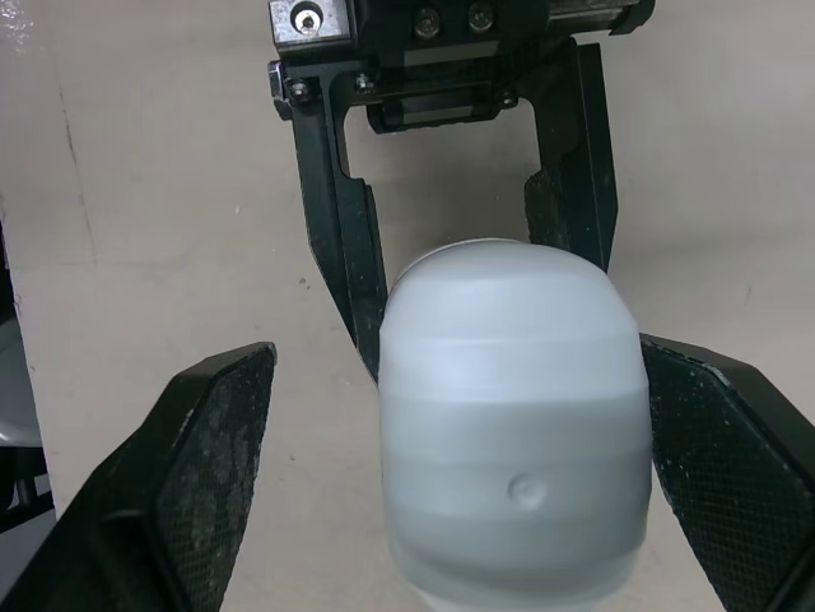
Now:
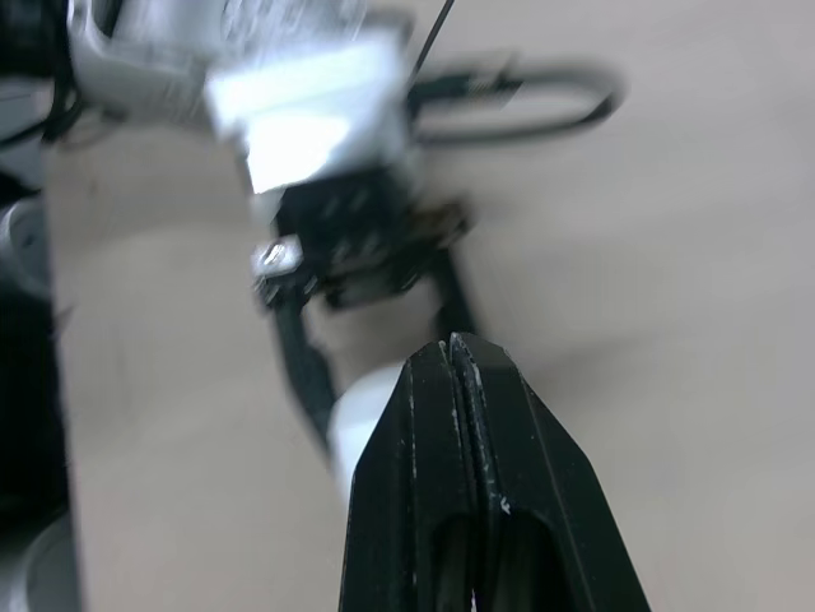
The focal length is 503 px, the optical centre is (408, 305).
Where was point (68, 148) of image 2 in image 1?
out of view
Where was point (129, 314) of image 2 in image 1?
[79, 84]
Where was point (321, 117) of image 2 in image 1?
out of view
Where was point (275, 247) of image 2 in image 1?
[317, 3]
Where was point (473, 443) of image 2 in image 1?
on the gripper
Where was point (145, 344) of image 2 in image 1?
[105, 134]
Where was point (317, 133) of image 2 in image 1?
out of view
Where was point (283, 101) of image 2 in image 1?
out of view
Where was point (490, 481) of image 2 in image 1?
on the gripper
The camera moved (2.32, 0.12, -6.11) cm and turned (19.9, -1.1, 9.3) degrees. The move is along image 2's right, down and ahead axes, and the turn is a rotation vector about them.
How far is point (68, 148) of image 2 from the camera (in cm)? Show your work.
In image 1: out of view, so can't triangulate
Estimated depth ≈ 26.8 cm
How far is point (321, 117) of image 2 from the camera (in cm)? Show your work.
In image 1: out of view, so can't triangulate
Estimated depth ≈ 12.1 cm
